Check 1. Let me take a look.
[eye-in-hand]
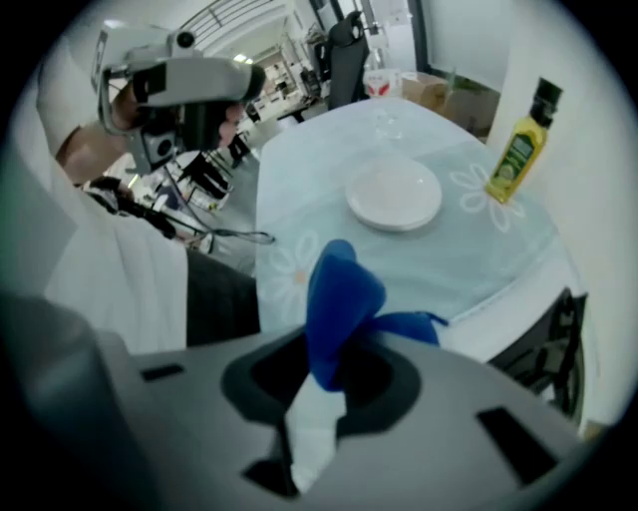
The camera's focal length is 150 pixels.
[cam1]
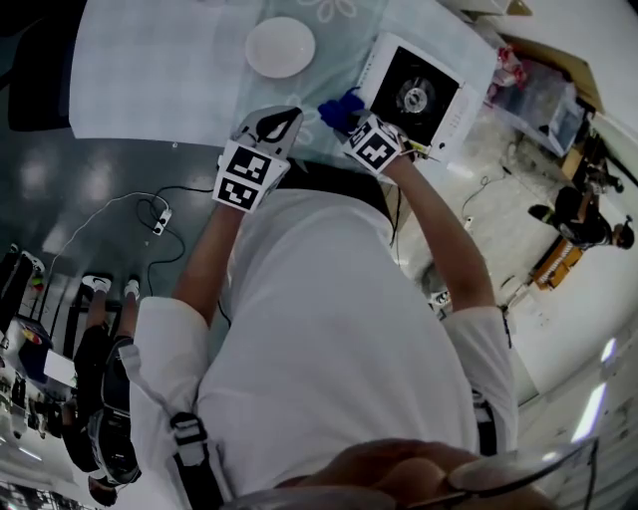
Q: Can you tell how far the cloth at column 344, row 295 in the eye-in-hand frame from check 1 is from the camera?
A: Around 8 centimetres.
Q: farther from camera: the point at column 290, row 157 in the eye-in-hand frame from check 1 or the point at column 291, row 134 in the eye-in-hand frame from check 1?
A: The point at column 291, row 134 in the eye-in-hand frame from check 1.
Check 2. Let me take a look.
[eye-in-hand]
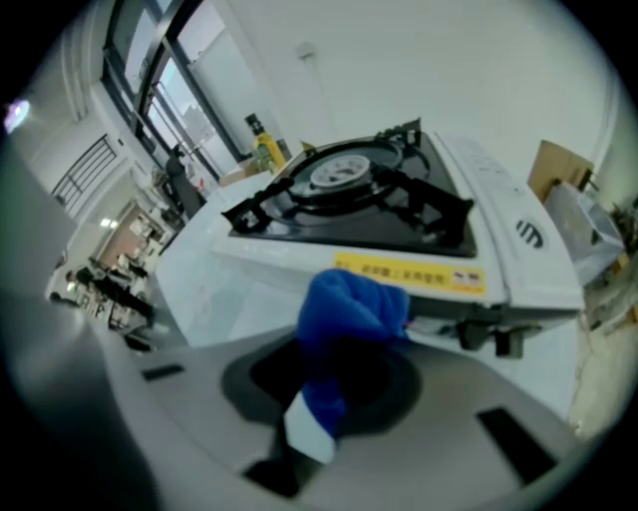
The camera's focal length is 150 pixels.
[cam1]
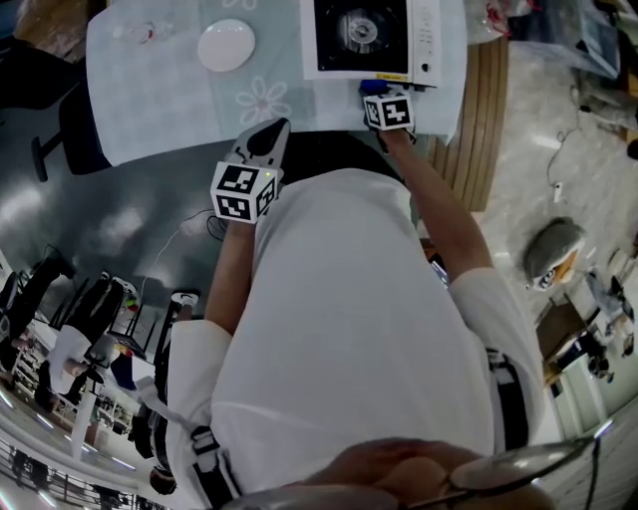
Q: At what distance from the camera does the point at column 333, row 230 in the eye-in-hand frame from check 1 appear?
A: Around 24 centimetres.
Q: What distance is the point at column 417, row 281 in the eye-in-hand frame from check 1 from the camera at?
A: Around 17 centimetres.
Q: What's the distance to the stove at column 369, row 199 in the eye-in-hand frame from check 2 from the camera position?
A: Around 11 centimetres.
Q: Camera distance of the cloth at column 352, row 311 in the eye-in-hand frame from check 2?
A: Around 8 centimetres.
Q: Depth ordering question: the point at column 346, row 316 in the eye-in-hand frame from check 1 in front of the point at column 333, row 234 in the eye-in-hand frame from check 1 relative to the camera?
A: Yes.
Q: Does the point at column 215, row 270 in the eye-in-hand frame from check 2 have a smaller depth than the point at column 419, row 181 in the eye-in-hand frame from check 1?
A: No.
